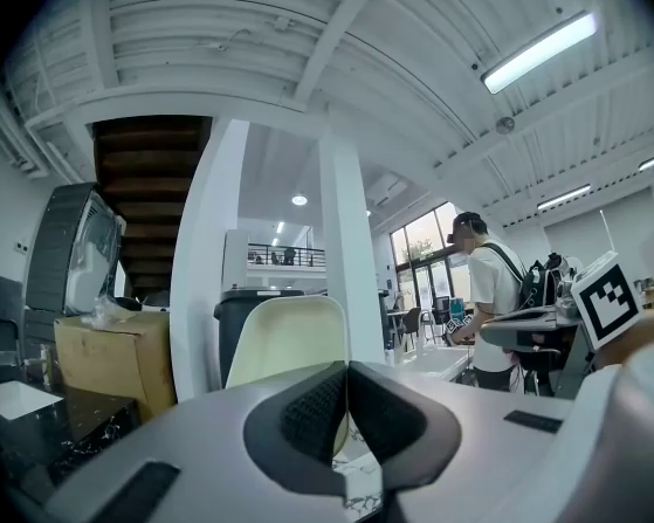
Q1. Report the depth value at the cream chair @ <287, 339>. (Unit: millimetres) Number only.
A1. 139

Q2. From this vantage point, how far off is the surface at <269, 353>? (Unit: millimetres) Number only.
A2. 135

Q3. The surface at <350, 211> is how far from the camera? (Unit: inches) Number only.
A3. 40.7

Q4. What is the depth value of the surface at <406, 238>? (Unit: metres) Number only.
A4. 5.957

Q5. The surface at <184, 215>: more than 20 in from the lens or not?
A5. yes

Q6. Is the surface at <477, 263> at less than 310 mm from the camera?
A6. no

